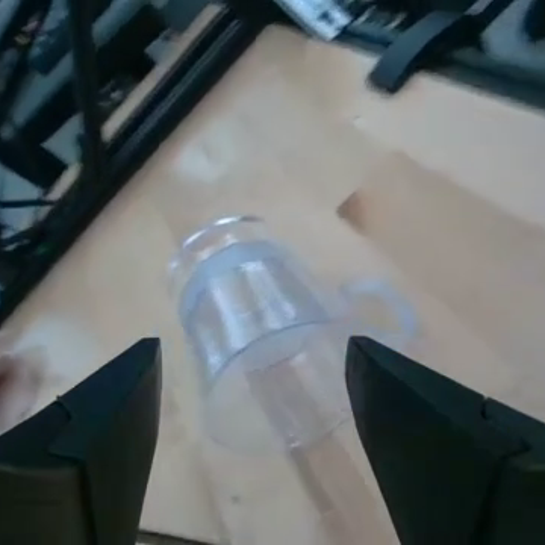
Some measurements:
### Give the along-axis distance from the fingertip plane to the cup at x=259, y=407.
4.3 inches.

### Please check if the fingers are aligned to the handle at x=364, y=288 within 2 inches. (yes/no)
No.

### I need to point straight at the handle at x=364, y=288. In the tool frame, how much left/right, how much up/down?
Right 2.5 inches and down 1.2 inches.

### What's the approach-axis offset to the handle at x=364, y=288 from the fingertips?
5.0 inches.

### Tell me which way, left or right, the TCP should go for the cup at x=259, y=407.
Right.

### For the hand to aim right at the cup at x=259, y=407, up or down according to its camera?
Down.

